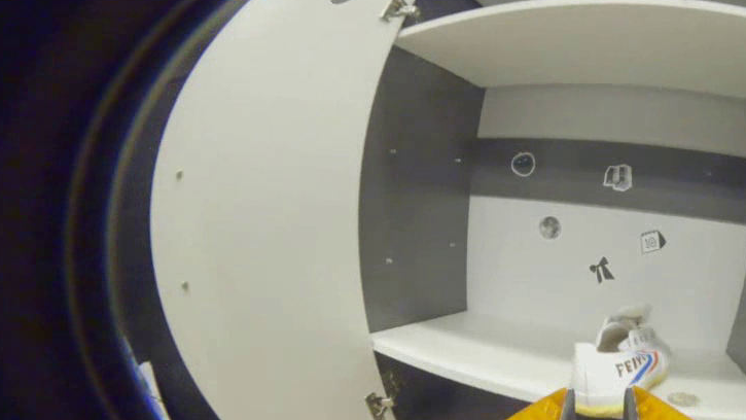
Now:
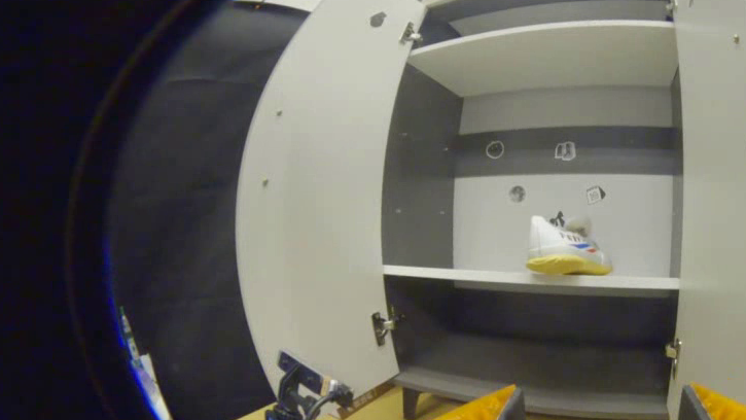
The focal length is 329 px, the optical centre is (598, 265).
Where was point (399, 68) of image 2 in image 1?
[381, 57]
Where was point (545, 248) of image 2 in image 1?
[595, 397]
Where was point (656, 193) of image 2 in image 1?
[731, 247]
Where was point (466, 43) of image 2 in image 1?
[487, 18]
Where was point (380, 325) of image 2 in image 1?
[377, 404]
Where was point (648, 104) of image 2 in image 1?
[736, 124]
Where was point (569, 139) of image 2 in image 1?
[624, 161]
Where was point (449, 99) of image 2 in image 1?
[463, 89]
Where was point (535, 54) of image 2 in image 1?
[588, 38]
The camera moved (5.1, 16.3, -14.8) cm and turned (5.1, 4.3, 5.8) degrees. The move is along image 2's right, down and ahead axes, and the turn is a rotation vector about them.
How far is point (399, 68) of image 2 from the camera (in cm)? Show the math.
Match in image 1: (381, 57)
Lens distortion: too large to triangulate
Depth by eye ≈ 40.2 cm
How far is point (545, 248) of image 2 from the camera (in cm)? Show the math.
Match in image 1: (595, 397)
Lens distortion: too large to triangulate
Depth by eye ≈ 38.7 cm
